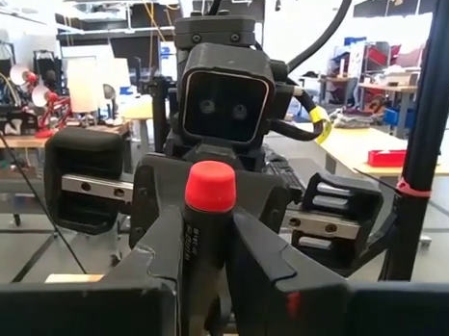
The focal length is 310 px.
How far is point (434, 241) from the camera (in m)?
2.48
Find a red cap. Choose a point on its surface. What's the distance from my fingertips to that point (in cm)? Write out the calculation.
Where the fingertips would meet: pixel (208, 220), depth ≈ 11.0 cm
Red cap: pixel (211, 185), depth ≈ 8.3 cm
Forward = object depth − fingertip depth = 8.3 − 11.0 = -2.7 cm
Right of the fingertips ≈ -0.2 cm
Down from the fingertips ≈ -1.4 cm
Distance = √(forward² + right² + down²) = √((-2.7)² + (-0.2)² + (-1.4)²) = 3.0 cm
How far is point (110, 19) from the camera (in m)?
5.04
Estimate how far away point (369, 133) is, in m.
2.90
